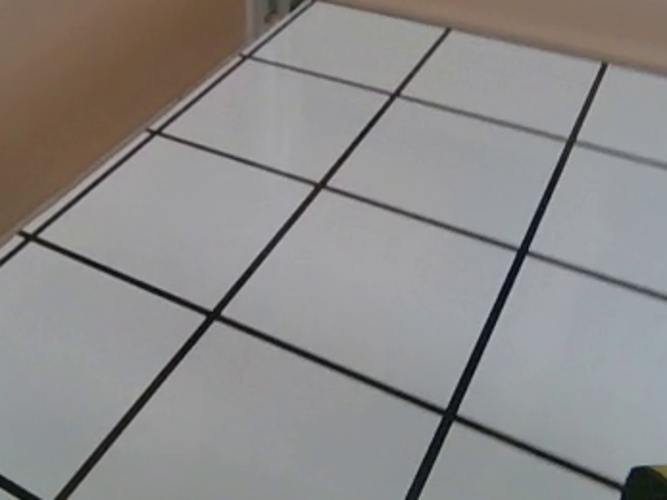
camera range to the spot at pixel x=348, y=85 ... 0.45 meters.
point-to-point distance the spot at pixel x=348, y=85–the spot at pixel x=277, y=249 ... 0.15 meters.
closer: the spot at pixel x=4, y=399 or the spot at pixel x=277, y=249 ... The spot at pixel x=4, y=399.
